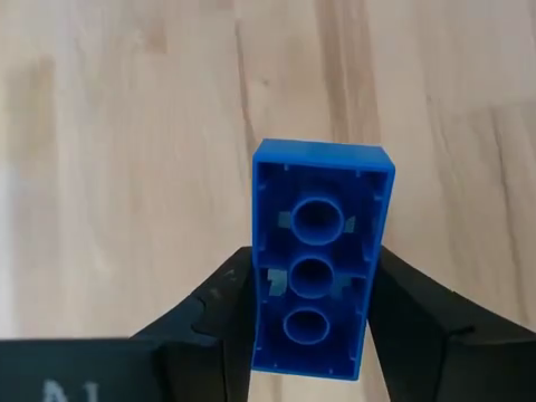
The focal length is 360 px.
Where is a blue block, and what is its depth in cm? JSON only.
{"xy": [323, 182], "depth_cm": 8.6}
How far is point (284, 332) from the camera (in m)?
0.102
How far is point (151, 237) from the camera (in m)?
0.216
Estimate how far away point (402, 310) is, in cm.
7.3
